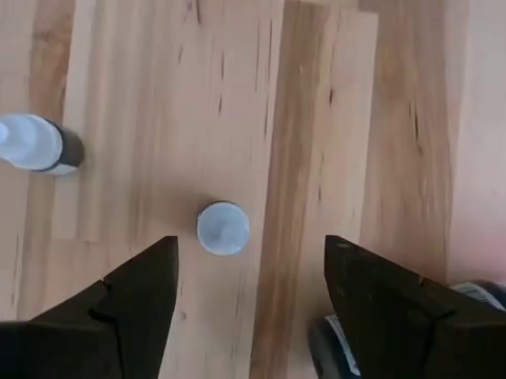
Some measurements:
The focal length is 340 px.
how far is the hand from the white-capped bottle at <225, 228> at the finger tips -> Approx. 1 cm.
